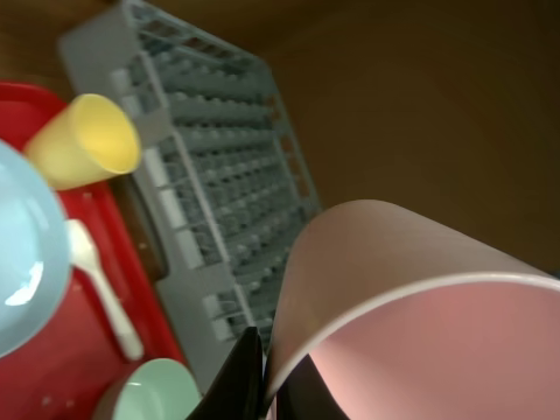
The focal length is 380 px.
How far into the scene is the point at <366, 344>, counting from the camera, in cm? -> 13.0 centimeters
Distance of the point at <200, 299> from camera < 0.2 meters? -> No
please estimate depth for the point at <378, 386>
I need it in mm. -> 126 millimeters
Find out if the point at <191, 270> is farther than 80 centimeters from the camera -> No
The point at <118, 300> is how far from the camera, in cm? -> 39.6 centimeters
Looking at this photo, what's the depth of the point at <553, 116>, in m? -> 0.858 meters
